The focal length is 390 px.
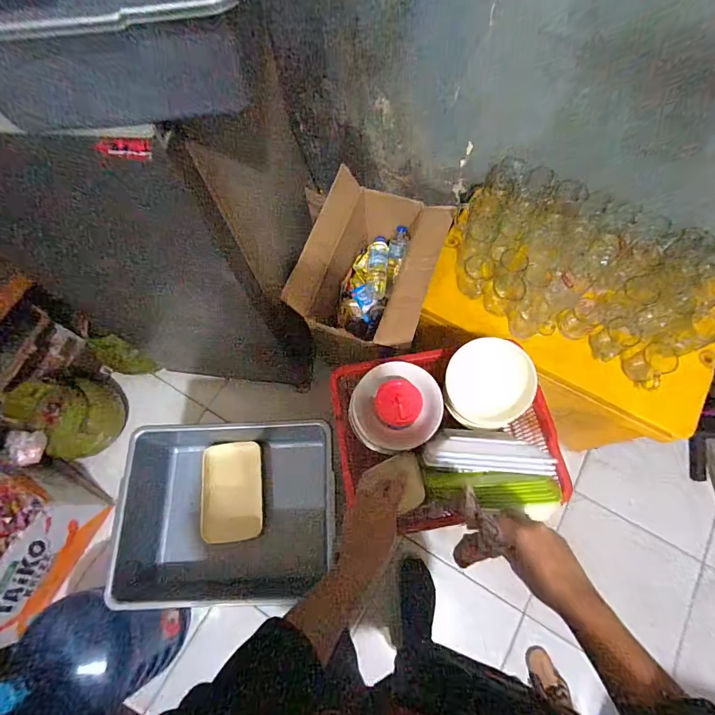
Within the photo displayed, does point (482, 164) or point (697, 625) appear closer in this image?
point (482, 164)

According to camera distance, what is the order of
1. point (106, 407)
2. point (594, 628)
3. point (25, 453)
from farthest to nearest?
1. point (106, 407)
2. point (25, 453)
3. point (594, 628)

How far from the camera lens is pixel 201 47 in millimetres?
850

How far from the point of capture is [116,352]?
1.309m

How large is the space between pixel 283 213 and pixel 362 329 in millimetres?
425

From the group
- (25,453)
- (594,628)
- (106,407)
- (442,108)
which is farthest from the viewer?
(106,407)

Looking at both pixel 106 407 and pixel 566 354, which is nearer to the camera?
pixel 566 354

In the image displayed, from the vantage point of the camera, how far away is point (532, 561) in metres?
0.432

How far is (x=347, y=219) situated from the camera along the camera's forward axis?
3.905 ft

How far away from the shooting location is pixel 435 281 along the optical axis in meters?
0.993

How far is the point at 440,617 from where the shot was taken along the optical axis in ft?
3.913

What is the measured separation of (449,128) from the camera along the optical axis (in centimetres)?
107.8

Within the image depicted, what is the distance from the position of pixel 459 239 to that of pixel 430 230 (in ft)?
0.262

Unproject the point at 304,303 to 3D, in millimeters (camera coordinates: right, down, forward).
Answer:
(-164, -168, 1222)

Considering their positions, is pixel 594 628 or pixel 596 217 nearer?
pixel 594 628

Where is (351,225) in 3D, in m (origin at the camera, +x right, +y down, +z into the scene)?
(-0.020, -0.405, 1.204)

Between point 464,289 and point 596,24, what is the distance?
0.599 meters

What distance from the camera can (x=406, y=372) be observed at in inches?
27.32

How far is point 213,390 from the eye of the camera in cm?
149.1

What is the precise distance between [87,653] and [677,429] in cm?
142.9

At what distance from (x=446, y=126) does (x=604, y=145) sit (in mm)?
395

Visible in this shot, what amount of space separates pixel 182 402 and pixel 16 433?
476mm

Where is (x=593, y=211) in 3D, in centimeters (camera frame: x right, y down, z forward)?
(57.4, -35.5, 95.4)
